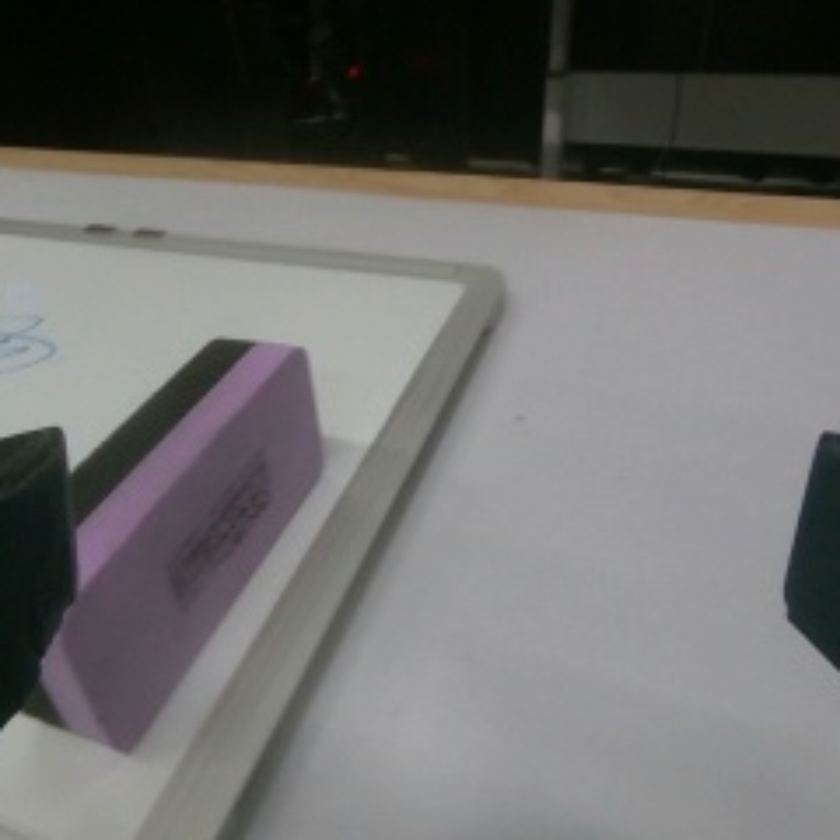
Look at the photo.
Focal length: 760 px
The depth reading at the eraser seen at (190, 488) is 0.183 m.
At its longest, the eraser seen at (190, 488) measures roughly 0.107 m.
